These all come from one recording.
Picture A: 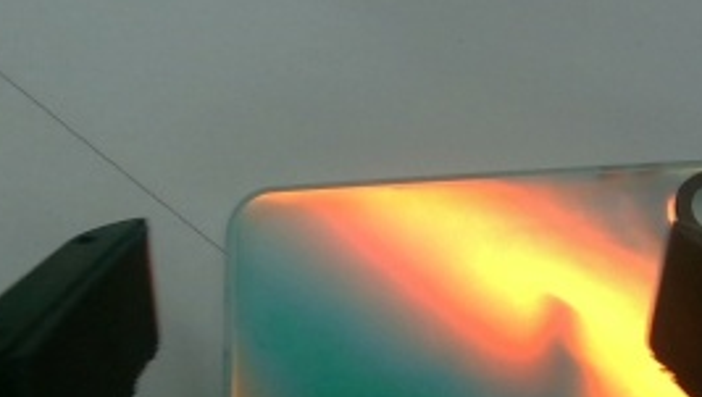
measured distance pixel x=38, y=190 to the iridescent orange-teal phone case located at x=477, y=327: 5.3in.
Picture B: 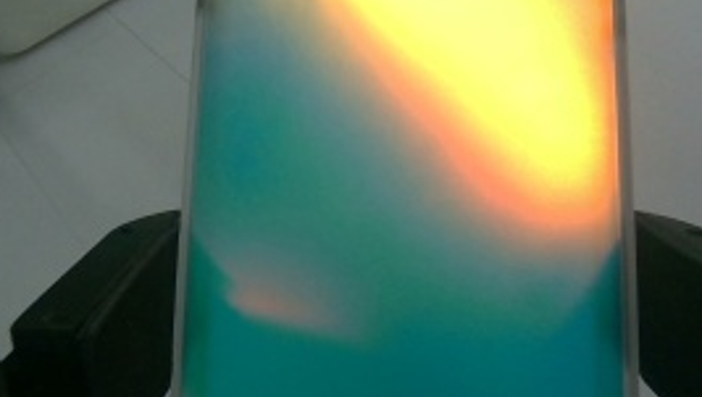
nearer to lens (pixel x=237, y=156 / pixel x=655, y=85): Pixel x=237, y=156.
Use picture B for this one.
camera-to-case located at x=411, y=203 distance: 3.3in.
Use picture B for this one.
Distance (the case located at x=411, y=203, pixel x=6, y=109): 12.4in.
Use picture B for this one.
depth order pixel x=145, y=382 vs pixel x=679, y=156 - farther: Pixel x=679, y=156.
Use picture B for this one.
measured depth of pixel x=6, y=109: 12.6in.
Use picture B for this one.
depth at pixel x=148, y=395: 3.0in.
